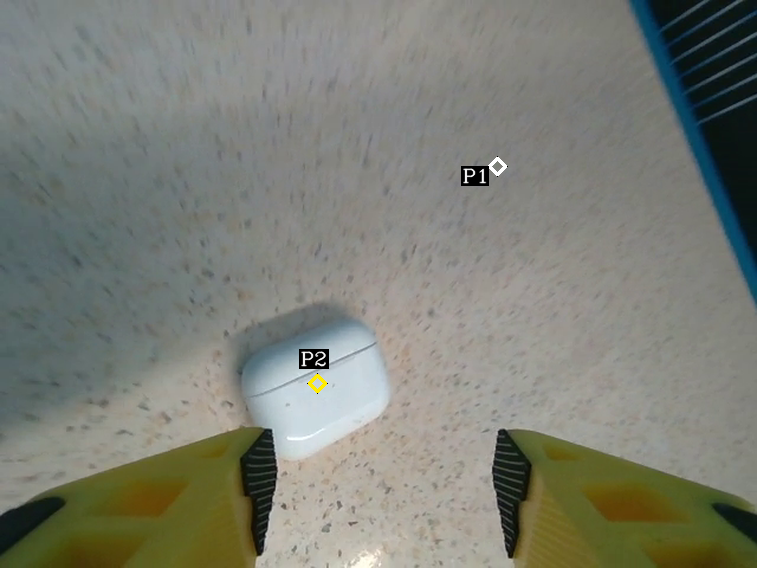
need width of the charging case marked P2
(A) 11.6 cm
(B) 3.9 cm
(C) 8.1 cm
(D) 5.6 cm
D
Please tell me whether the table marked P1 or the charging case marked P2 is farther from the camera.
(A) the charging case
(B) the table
B
